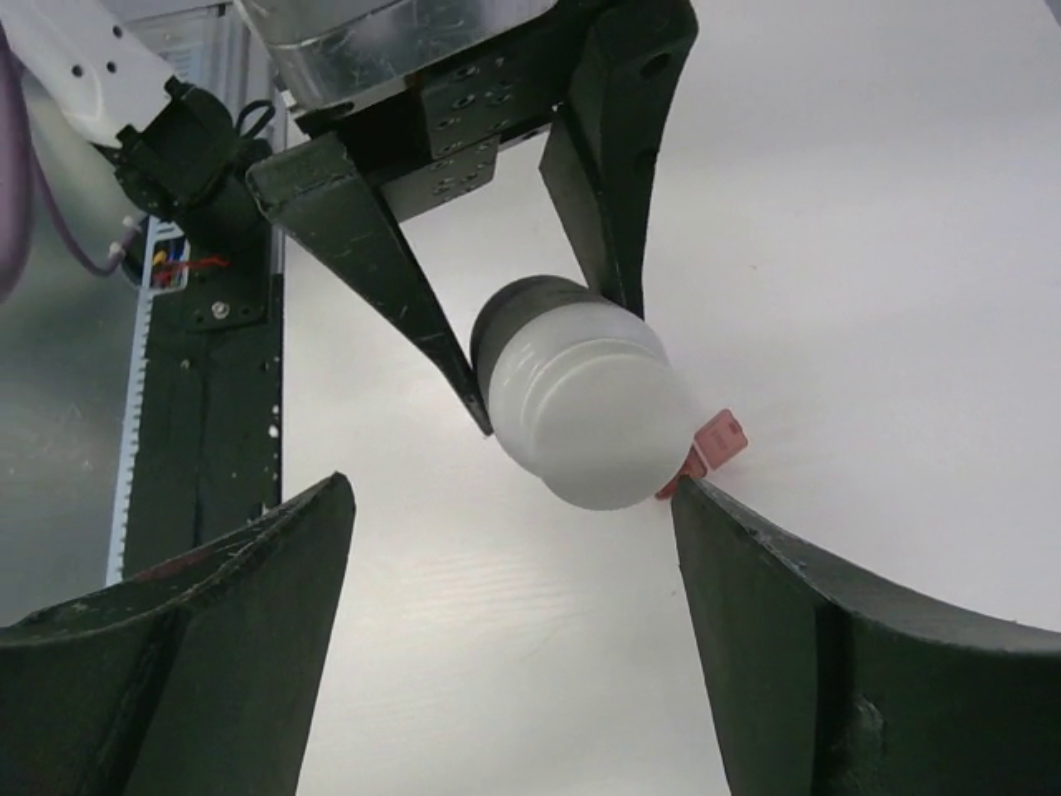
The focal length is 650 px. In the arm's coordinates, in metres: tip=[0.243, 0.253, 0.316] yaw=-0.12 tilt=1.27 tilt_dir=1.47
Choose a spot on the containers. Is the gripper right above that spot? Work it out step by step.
Containers: at (600, 422)
Where the gripper would land: (555, 610)
Gap right in the picture: about 0.020 m
Gap up in the picture: about 0.016 m
Picture right, in the arm's axes = (cos(yaw), sin(yaw)) = (cos(-0.12), sin(-0.12)) = (0.993, -0.120)
Picture up, in the arm's axes = (-sin(yaw), cos(yaw)) = (0.120, 0.993)
Move = gap right * picture right + gap up * picture up = 0.020 * (0.993, -0.120) + 0.016 * (0.120, 0.993) = (0.022, 0.013) m
Goal = tip + move = (0.243, 0.253) + (0.022, 0.013) = (0.265, 0.266) m
Length of the move = sqrt(0.022^2 + 0.013^2) = 0.026 m
Lined up (within 0.02 m)? 0.026 >= 0.02, so no
